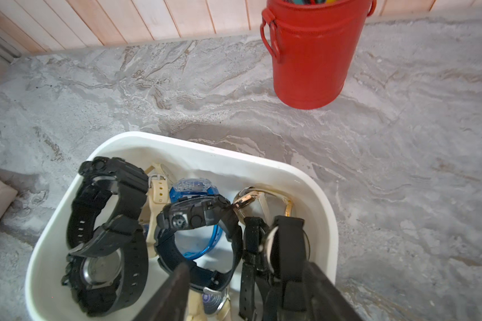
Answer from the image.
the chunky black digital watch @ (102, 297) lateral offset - left: 5 in
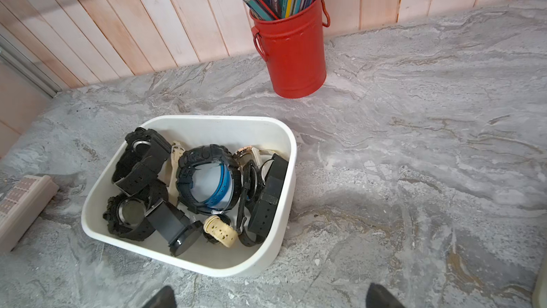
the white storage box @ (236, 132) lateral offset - left: 2 in
